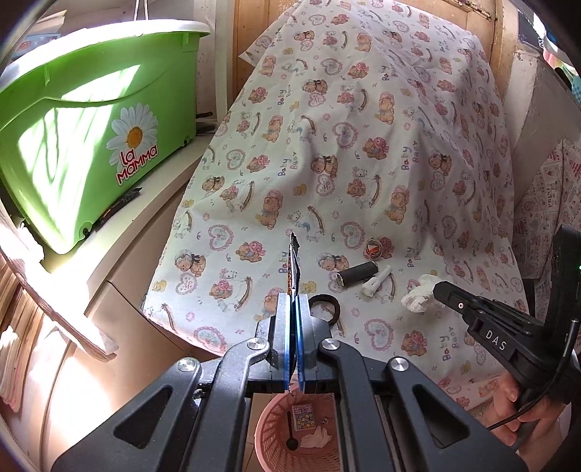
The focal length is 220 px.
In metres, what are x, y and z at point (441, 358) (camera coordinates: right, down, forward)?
(0.165, 0.126, 0.175)

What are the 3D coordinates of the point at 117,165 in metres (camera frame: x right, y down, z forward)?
(-0.254, -0.113, 0.243)

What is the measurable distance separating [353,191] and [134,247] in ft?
1.058

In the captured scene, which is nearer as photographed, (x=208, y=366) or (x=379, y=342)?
(x=208, y=366)

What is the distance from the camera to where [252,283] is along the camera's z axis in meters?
0.232

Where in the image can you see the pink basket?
(271, 428)

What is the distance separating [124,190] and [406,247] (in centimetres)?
43.0

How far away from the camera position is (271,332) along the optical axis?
3.54 inches

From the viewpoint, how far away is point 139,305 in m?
0.298

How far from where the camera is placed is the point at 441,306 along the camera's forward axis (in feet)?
0.705

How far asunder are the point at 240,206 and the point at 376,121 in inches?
8.25

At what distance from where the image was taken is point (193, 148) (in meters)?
0.410

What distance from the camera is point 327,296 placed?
0.722 ft

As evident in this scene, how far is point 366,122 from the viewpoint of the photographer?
25.0 cm

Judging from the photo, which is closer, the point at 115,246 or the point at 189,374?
the point at 189,374

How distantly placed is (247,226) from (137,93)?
0.879 ft

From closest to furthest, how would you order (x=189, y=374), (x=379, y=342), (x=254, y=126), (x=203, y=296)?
1. (x=189, y=374)
2. (x=379, y=342)
3. (x=203, y=296)
4. (x=254, y=126)

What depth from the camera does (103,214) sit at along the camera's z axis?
0.818ft
